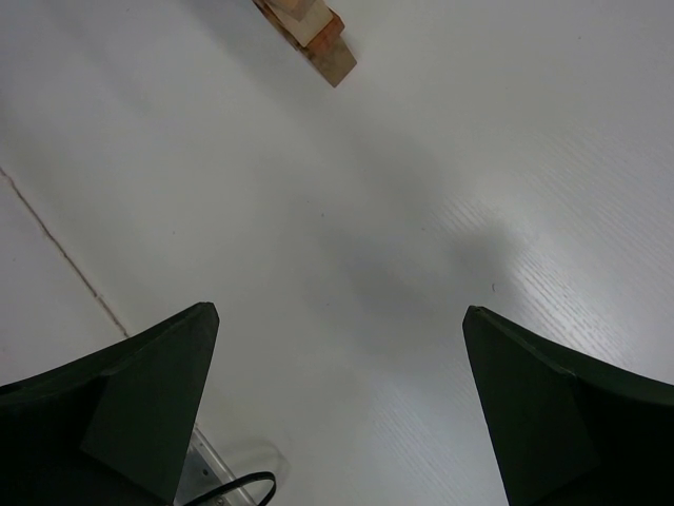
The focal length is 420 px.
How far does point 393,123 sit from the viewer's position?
1.163ft

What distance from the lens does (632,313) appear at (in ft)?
1.000

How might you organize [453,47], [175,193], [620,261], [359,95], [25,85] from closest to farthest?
[620,261], [453,47], [359,95], [175,193], [25,85]

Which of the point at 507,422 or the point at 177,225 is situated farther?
the point at 177,225

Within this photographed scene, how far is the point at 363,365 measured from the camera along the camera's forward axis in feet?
1.214

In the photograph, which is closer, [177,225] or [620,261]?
[620,261]

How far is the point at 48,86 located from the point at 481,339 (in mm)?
561

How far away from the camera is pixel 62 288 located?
47.1 cm

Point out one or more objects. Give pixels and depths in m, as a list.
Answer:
- tower (312, 32): 0.290 m

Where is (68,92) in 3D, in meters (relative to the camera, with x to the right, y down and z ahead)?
(-0.313, -0.188, 0.464)

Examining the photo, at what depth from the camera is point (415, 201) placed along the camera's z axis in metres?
0.351

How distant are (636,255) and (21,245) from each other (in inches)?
24.69

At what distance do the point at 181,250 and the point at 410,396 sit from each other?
267 mm

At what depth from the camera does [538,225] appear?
32.3 centimetres

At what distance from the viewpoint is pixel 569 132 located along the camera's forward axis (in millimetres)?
313

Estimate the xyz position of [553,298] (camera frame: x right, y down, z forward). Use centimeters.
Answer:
(16.3, 3.2, 32.1)

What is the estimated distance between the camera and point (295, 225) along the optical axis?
38.6cm

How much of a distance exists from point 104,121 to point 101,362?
1.474ft
